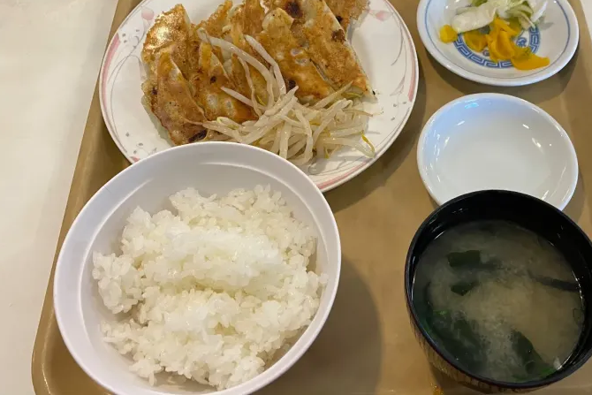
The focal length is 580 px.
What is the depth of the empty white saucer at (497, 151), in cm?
40.6
